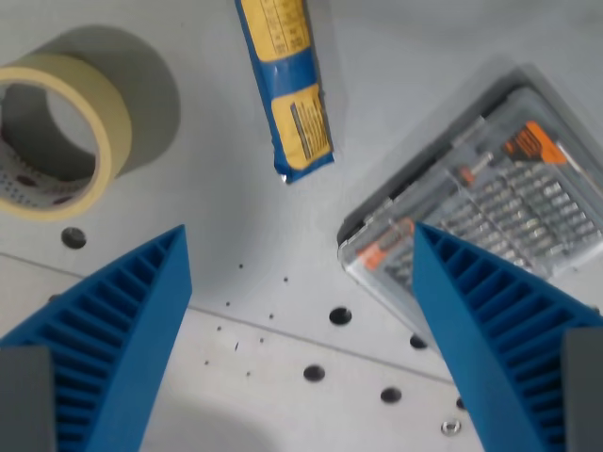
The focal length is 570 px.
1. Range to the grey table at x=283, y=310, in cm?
45.2 centimeters.
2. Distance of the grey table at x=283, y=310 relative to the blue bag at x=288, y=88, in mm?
183 millimeters.
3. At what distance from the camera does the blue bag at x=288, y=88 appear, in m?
0.348 meters.
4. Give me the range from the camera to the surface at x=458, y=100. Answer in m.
0.380 meters.
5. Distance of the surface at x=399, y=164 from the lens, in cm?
39.9 centimeters.
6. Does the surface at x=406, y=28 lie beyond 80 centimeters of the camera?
No.
